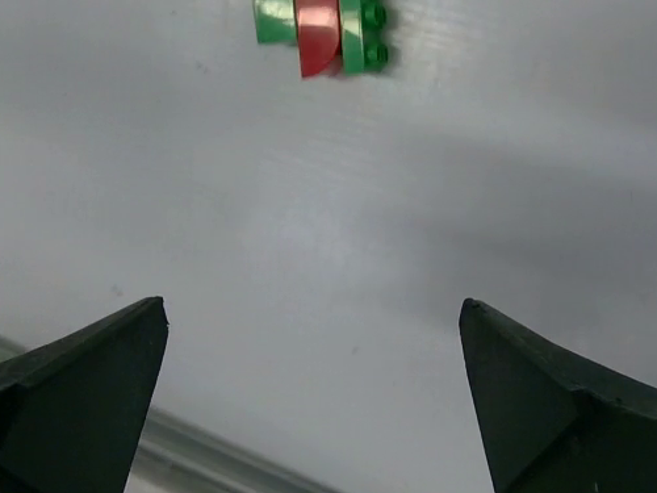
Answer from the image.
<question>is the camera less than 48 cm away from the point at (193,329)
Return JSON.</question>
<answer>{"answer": true}</answer>
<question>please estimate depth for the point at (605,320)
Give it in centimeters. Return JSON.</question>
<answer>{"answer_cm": 25.2}</answer>
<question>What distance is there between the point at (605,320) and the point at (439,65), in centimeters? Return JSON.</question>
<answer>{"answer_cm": 14.8}</answer>
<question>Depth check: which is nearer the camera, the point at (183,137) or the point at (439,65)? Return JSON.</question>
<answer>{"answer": "point at (439,65)"}</answer>
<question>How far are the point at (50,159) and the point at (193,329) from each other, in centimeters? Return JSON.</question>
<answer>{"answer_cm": 14.2}</answer>
